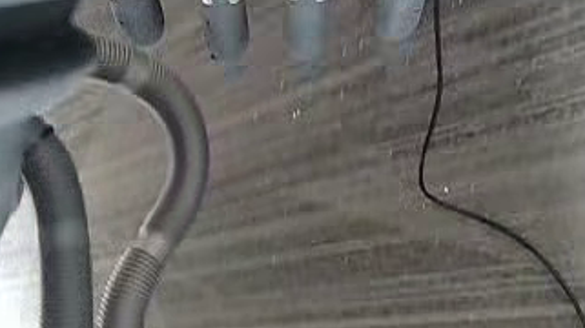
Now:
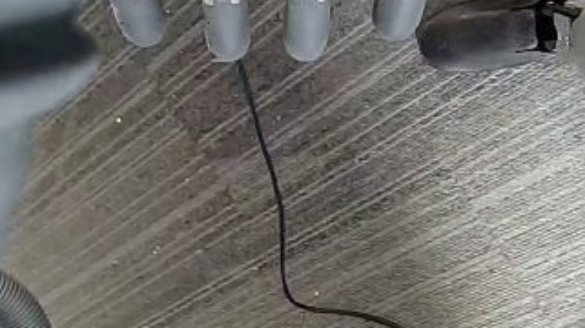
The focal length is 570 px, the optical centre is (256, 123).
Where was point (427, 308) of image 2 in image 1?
[562, 231]
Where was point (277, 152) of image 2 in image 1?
[449, 39]
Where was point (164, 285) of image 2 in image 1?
[296, 148]
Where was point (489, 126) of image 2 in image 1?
out of view
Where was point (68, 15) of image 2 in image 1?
on the gripper
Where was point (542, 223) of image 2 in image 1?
out of view
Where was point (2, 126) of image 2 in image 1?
on the gripper
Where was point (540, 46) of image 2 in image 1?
out of view
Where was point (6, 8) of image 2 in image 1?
on the gripper
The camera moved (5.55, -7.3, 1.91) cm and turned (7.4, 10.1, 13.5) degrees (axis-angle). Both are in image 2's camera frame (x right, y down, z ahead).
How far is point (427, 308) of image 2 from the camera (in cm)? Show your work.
Match in image 1: (562, 231)
Lens distortion: small
Corrected for the turn = (562, 231) rotated by (-7.4, -10.1, -13.5) degrees = (473, 237)
Shift in y = 237 - 308 = -71 px
Pixels from centre = 237 - 123 = 114 px
Depth = (focal length · move down - pixels from centre · move ahead) / shift = (570 · (-7.3) - 114 · 1.91) / (-71) = (-4161 - 217.74) / (-71) = -4378.74 / (-71) = 61.7 cm
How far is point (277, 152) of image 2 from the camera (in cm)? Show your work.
Match in image 1: (449, 39)
Lens distortion: small
Corrected for the turn = (449, 39) rotated by (-7.4, -10.1, -13.5) degrees = (326, 86)
Shift in y = 86 - 152 = -66 px
Pixels from centre = 86 - 123 = -37 px
Depth = (focal length · move down - pixels from centre · move ahead) / shift = (570 · (-7.3) - (-37) · 1.91) / (-66) = (-4161 - (-70.67)) / (-66) = -4090.33 / (-66) = 62.0 cm
